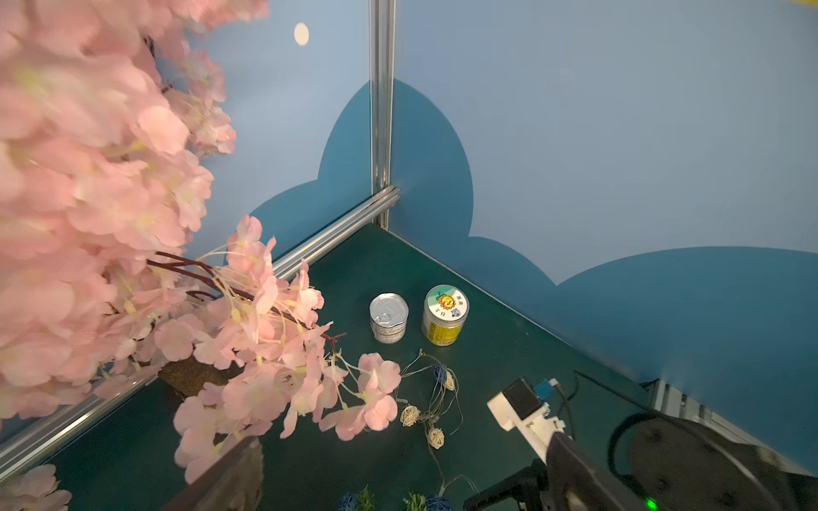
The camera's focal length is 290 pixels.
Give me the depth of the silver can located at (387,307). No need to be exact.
Approximately 22 inches.
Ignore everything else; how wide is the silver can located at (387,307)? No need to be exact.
Maybe 3 inches.
